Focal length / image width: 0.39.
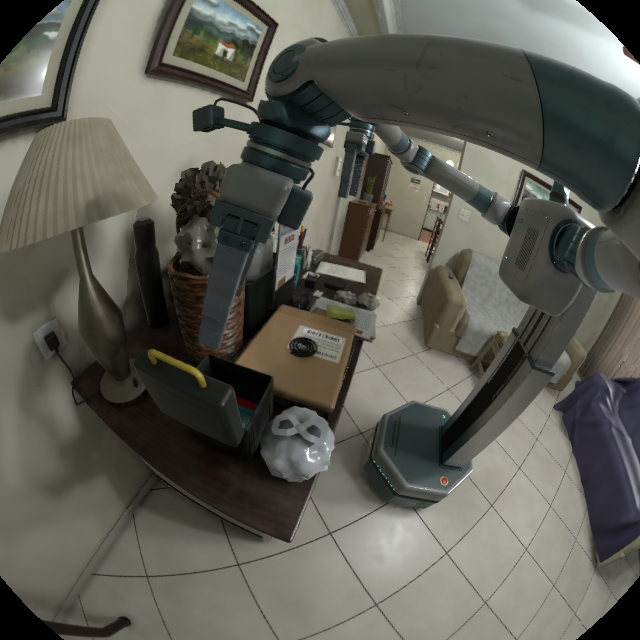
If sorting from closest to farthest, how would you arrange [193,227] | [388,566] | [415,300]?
[193,227] → [388,566] → [415,300]

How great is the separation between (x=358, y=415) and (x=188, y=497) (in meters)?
1.08

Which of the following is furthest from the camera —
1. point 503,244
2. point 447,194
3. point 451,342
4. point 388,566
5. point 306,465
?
point 447,194

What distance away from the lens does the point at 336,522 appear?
0.89 m

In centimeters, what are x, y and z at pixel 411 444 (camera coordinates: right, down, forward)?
(44.3, 60.3, 103.6)

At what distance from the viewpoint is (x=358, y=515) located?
0.92 meters

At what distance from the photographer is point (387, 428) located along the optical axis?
1.11m

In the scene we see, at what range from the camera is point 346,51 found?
8.6cm

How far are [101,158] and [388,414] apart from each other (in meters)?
1.38

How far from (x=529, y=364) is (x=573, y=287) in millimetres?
306

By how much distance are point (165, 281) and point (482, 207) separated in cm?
115.3

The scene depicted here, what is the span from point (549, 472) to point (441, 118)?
2.34 metres

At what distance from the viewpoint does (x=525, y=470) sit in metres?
1.10

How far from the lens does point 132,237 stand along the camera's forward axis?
1.781 feet

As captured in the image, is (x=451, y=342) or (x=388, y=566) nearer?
(x=388, y=566)

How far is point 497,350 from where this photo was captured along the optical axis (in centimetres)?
162.2

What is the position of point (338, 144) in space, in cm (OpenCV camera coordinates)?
(17.7, -167.7, 194.5)

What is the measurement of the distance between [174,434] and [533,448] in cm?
230.7

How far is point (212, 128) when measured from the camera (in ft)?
0.56

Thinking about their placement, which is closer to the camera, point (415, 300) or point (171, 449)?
point (171, 449)

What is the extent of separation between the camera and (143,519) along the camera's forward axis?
66.3 cm

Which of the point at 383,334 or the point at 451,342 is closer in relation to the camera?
the point at 451,342

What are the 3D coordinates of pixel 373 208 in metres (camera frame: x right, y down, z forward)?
(0.821, -1.710, 3.467)
